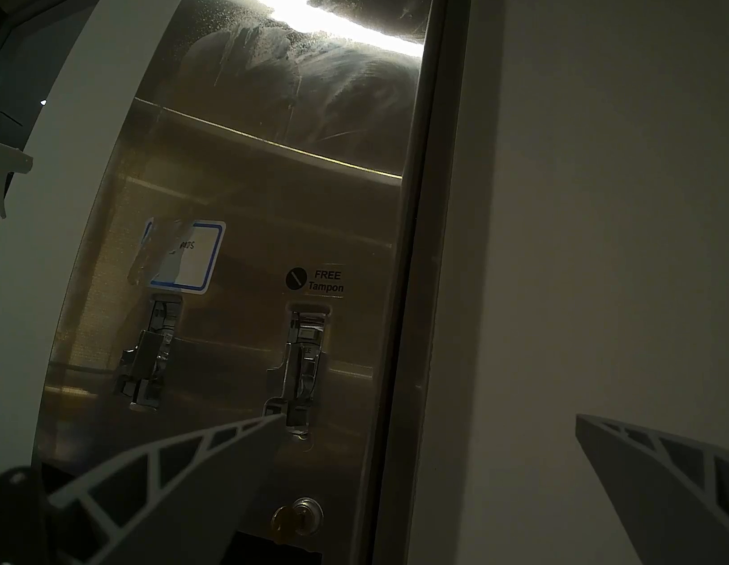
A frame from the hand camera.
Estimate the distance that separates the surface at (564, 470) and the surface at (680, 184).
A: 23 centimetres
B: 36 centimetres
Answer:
A
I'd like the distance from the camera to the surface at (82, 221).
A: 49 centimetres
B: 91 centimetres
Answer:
A
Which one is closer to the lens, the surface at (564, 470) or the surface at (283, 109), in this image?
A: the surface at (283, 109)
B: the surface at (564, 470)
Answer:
B
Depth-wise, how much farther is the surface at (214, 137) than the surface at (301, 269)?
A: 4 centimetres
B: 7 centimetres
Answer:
B
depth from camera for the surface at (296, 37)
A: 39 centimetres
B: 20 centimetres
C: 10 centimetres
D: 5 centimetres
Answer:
A
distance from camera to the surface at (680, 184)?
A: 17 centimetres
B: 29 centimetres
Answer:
B
